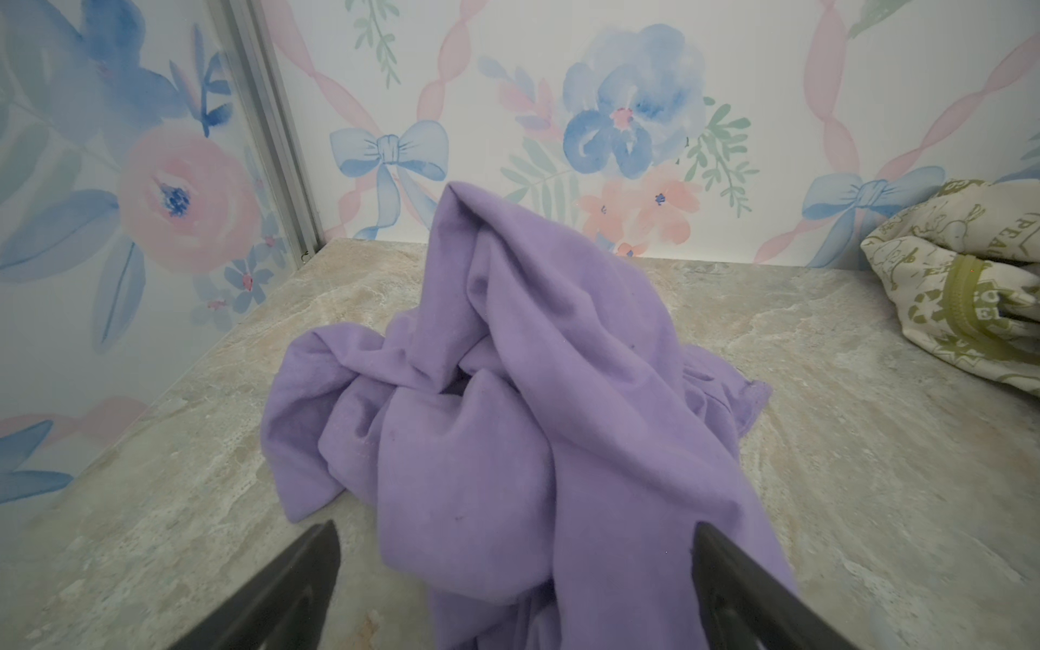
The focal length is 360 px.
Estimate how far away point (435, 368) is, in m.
0.185
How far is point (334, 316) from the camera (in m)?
0.338
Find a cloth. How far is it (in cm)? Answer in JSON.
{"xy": [539, 477], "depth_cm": 13.9}
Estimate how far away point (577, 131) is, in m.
0.410
